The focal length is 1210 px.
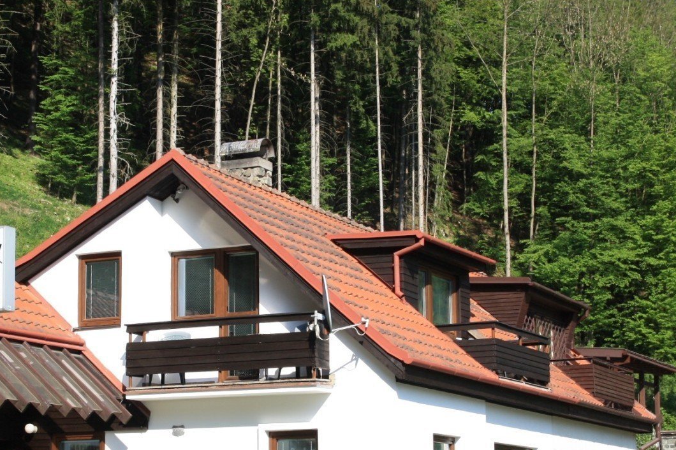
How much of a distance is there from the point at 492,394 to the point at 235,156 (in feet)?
28.0

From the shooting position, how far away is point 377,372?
66.0 ft

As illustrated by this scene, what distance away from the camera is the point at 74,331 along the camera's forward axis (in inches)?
882

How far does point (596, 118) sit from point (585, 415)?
37.0m

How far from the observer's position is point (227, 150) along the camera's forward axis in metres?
27.8

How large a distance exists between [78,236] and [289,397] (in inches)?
218

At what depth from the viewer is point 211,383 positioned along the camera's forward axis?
20605 mm

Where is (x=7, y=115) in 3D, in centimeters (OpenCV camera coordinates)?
(-1692, -567, 6124)

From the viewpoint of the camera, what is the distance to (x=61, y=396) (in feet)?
64.0

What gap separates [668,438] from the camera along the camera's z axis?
36370mm

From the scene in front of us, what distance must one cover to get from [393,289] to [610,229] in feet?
117

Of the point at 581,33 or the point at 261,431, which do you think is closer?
the point at 261,431

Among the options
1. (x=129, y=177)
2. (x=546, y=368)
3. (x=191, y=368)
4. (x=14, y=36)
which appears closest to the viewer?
(x=191, y=368)

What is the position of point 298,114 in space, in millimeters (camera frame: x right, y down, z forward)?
(-1958, -5446, 59994)

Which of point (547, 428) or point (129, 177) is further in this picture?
point (129, 177)

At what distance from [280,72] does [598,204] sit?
16.2 meters

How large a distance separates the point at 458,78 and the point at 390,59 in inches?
402

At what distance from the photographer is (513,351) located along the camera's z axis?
79.2 ft

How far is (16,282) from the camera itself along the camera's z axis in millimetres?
22682

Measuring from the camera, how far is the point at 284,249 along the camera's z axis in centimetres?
2050

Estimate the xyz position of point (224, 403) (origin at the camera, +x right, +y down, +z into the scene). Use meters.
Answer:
(-1.98, 3.11, 20.82)

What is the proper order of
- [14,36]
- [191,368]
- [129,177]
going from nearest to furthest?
1. [191,368]
2. [129,177]
3. [14,36]

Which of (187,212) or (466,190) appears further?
(466,190)
